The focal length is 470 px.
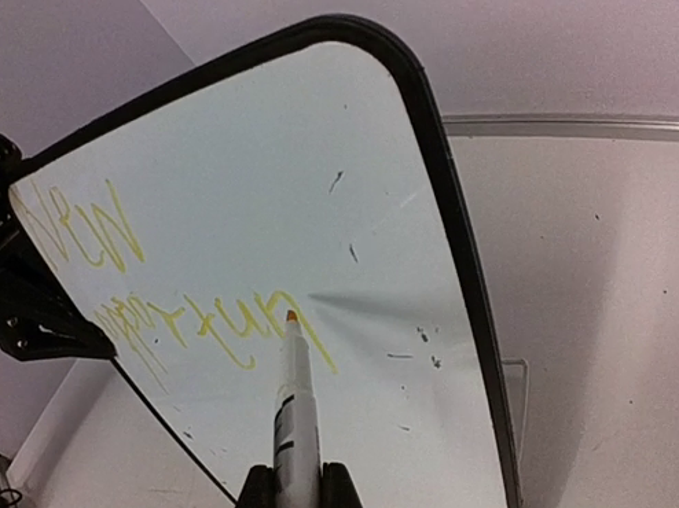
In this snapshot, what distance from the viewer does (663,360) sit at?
0.887ft

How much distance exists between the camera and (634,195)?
355 millimetres

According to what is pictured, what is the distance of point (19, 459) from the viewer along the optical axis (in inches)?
22.80

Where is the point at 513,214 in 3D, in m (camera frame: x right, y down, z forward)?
(0.160, -0.035, 0.416)

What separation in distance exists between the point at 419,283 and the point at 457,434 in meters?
0.070

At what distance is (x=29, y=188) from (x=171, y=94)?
0.354 ft

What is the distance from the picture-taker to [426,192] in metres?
0.110

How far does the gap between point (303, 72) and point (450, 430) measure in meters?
0.129

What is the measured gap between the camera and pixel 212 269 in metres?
0.156

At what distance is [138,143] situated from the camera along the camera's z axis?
0.134 metres

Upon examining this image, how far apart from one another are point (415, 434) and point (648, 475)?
19.4 centimetres

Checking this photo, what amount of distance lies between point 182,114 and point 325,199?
46 mm

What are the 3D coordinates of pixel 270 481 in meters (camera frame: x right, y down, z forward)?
(-0.013, 0.044, 0.085)

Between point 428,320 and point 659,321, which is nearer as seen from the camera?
point 428,320

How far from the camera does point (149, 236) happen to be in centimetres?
16.0

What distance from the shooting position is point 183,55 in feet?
2.508

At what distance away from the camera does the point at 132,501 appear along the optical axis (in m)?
0.428

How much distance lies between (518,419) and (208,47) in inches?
27.68

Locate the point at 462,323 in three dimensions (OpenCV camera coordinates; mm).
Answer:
(34, 19, 129)

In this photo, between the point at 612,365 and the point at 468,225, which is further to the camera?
the point at 612,365

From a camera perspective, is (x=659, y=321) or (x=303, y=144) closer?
(x=303, y=144)

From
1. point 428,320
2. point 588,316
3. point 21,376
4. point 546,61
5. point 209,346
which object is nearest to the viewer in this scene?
point 428,320

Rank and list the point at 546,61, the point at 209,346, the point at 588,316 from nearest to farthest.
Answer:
the point at 209,346 → the point at 588,316 → the point at 546,61
